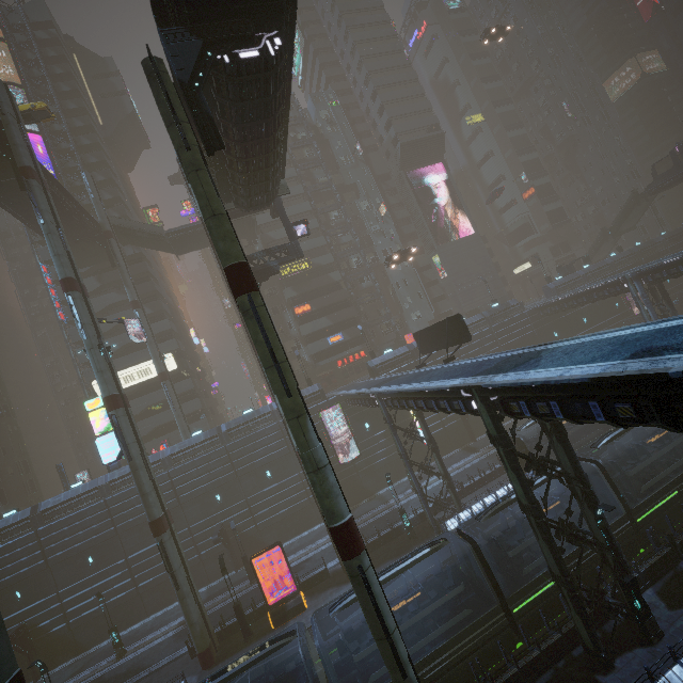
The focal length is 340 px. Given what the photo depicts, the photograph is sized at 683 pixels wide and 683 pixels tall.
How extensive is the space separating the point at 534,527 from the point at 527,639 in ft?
17.7

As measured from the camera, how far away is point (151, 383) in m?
47.7

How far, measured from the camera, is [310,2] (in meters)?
65.2

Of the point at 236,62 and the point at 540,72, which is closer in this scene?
the point at 236,62

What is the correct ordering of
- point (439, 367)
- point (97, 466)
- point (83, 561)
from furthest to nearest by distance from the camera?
1. point (97, 466)
2. point (83, 561)
3. point (439, 367)

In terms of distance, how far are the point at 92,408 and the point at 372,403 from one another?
20726 millimetres

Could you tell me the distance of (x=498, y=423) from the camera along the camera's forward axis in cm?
1379

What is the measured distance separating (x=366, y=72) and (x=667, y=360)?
68.9m

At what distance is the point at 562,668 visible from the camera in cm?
1383

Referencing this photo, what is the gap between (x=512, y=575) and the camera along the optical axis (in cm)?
1638

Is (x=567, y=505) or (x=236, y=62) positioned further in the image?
(x=567, y=505)

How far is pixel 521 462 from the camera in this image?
2602 centimetres

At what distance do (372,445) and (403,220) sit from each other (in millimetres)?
41651

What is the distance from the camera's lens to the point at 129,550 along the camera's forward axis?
109ft

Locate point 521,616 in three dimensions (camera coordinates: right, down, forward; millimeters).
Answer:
(8207, 12542, 15586)

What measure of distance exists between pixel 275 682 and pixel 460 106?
9756 centimetres

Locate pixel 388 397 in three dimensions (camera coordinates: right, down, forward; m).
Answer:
(3.45, 4.07, 24.81)

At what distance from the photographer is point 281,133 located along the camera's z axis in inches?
820

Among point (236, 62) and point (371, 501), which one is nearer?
point (236, 62)

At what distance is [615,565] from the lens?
13.9 metres

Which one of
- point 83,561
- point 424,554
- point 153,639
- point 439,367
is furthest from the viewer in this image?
point 83,561

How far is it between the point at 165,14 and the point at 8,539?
145 ft

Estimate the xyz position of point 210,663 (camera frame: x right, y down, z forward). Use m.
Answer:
(-8.55, 21.05, 22.34)
